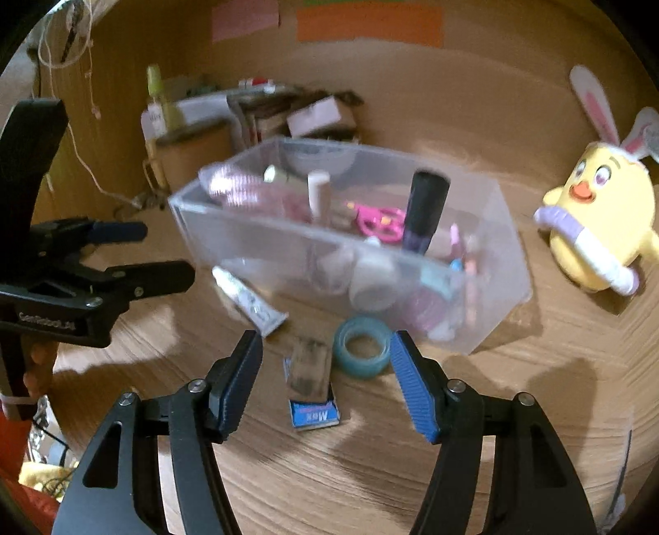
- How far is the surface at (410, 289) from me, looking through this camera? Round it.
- 14 cm.
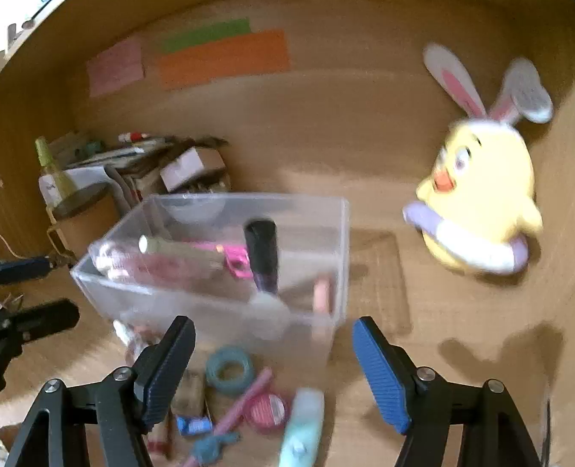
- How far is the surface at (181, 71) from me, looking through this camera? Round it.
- 32 cm.
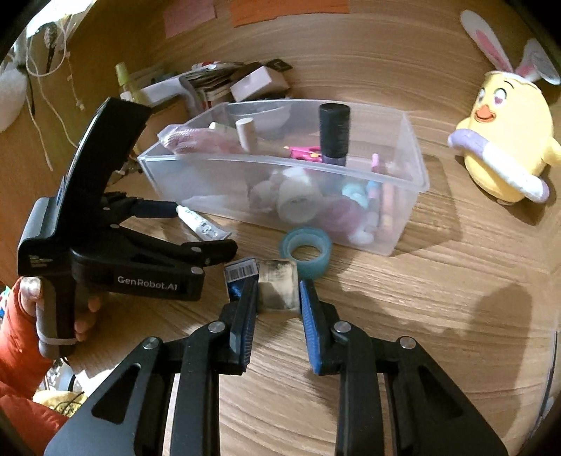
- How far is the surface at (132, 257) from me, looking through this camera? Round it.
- 10 cm.
